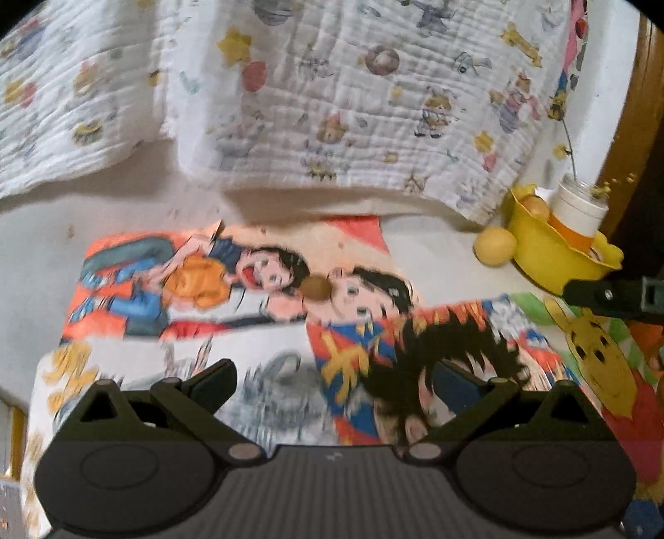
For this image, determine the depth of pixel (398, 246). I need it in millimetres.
Approximately 403 millimetres.
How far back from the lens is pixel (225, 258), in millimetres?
Around 324 millimetres.
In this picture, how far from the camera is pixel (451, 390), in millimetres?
It's roughly 118 millimetres from the lens.
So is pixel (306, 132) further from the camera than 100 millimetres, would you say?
yes
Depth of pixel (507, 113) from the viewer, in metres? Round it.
Estimated at 0.29 metres.
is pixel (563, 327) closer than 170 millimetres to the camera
no
